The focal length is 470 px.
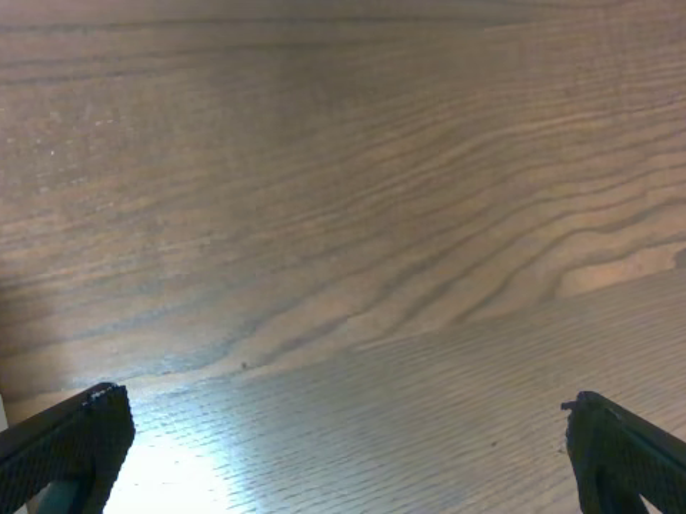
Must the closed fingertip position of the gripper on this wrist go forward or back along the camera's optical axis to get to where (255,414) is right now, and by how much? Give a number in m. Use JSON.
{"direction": "forward", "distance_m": 0.191}

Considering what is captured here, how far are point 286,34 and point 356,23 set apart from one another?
0.046m

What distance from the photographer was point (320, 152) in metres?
0.290

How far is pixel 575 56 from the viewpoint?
324 mm

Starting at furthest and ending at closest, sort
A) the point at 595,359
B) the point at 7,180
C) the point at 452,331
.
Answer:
the point at 595,359 → the point at 452,331 → the point at 7,180

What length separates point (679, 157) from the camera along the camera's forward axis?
342 millimetres

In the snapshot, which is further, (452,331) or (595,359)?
(595,359)

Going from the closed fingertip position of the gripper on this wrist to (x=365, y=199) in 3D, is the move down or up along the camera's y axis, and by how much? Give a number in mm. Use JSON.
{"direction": "up", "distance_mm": 71}

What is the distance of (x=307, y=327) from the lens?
0.954ft

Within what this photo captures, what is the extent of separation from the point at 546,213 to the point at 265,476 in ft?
0.837

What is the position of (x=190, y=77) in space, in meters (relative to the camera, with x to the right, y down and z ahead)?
(-0.091, -0.107, 0.275)

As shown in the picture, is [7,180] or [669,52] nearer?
[7,180]

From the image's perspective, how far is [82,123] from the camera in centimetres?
26.4

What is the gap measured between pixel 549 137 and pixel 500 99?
0.044 meters

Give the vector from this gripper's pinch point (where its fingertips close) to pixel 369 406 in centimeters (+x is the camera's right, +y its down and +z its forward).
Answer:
(1.7, 6.2, 20.4)

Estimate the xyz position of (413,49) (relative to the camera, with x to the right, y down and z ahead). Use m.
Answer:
(0.046, -0.136, 0.301)

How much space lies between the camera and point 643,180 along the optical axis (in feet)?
1.103

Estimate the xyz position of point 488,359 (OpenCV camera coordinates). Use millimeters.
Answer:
(99, 69, 315)

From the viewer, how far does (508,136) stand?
0.315 metres

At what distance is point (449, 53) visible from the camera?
12.03 inches

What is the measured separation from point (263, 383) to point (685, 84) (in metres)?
0.372

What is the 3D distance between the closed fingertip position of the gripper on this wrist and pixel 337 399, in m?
0.208

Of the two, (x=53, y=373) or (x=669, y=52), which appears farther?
(x=669, y=52)

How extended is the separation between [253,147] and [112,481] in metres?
0.221

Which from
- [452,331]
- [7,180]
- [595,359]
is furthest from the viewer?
[595,359]

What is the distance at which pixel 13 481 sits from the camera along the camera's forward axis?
66 mm

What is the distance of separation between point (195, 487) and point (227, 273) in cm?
13.1
